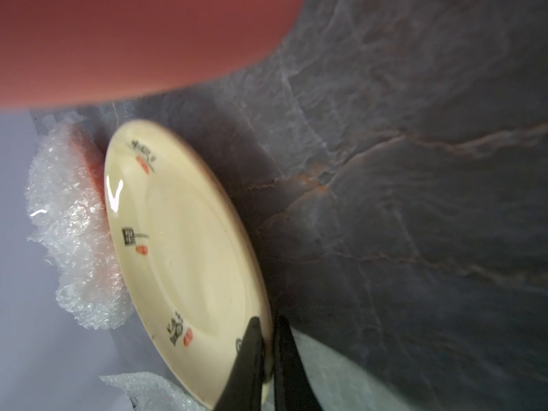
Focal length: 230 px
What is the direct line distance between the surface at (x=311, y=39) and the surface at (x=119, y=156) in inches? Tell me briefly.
roughly 4.9in

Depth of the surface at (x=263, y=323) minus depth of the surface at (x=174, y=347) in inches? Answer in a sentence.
Depth difference is -2.8in.

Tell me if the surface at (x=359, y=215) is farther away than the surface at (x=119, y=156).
no

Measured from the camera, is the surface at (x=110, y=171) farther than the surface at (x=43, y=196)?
no

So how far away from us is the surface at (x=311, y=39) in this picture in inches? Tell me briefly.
2.5in from the camera.

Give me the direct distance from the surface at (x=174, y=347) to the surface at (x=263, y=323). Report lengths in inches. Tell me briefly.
Just about 4.2in.

